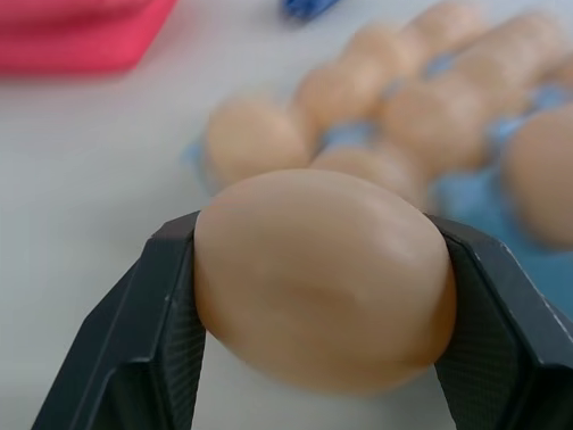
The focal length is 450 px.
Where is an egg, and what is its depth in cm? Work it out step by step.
Location: (323, 276)
Edge pixels: (194, 280), (453, 280)
Size in the image = 453 - 194 = 259 px
Physical size ≈ 4.4 cm
Distance = focal length × physical size / size in the image = 450 × 4.4 / 259 = 7.6 cm
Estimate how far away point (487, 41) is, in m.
0.224
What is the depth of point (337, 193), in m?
0.078
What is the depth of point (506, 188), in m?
0.148
